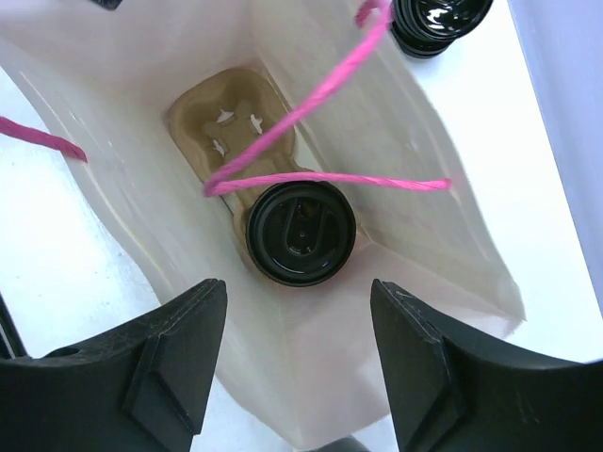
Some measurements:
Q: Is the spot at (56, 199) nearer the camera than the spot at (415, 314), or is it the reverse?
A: the spot at (415, 314)
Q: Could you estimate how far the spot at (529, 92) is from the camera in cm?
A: 52.7 cm
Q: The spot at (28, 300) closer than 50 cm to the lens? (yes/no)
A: yes
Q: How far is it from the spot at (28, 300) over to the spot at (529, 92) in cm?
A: 66.7 cm
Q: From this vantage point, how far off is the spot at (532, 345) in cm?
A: 51.9 cm
